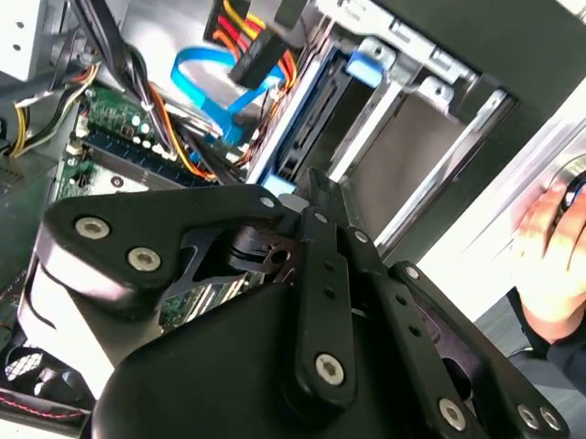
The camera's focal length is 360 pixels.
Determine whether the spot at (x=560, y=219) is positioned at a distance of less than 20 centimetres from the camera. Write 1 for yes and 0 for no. 0
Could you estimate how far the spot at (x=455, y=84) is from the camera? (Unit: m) Roughly 0.168 metres from the viewpoint.
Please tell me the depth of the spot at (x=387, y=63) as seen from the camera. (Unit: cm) Close to 16.6 centimetres.
